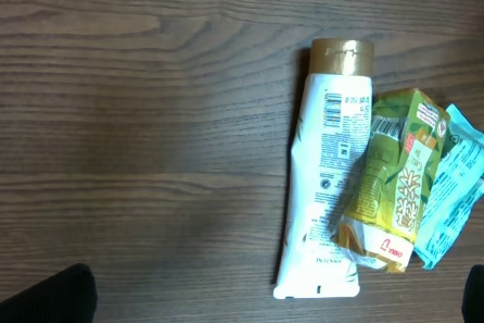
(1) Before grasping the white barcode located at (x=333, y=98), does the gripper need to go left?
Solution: No
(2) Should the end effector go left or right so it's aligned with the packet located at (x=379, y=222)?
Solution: Right
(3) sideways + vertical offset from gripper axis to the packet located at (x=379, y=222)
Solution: 7.3 centimeters to the right; 7.3 centimeters down
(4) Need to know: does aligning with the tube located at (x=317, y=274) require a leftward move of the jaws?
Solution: No
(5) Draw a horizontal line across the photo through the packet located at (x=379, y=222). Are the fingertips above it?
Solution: No
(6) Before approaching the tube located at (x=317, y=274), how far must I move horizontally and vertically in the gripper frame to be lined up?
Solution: 3.6 centimeters to the right; 13.7 centimeters down
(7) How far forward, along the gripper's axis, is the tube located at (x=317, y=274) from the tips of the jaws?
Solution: Approximately 14.6 centimeters
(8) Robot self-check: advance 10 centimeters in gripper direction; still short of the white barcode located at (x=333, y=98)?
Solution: Yes
